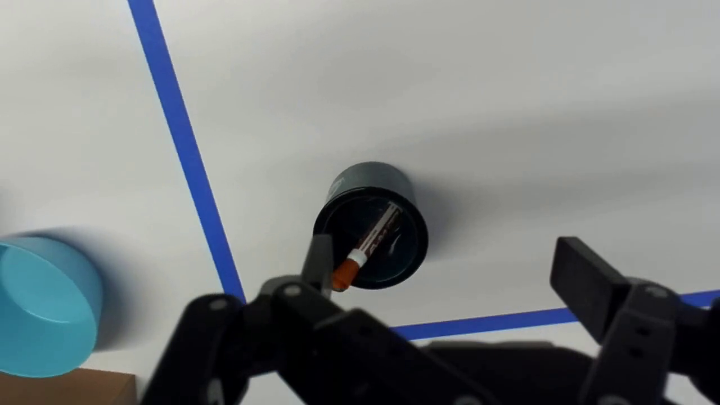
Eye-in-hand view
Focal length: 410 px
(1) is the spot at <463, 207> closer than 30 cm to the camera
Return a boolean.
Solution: false
